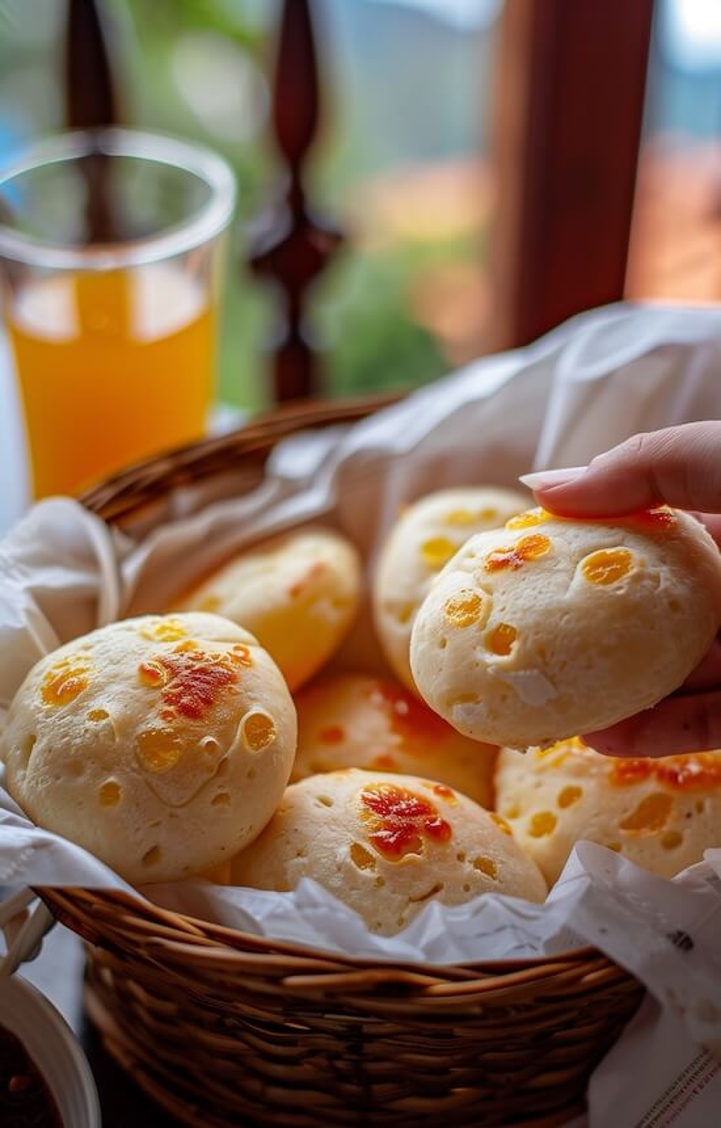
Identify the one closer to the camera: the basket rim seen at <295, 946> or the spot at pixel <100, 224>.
the basket rim seen at <295, 946>
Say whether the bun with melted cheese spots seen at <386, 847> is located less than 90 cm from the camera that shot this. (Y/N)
Y
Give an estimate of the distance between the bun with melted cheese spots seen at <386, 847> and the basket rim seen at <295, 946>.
3.8 cm
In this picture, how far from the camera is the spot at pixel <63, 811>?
44.6 cm
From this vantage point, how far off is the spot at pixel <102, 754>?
44.8 cm
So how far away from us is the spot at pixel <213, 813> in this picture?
44.4 cm
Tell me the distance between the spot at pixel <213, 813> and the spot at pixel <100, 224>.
27.7 cm
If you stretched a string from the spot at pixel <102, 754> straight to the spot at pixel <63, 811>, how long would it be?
1.5 cm
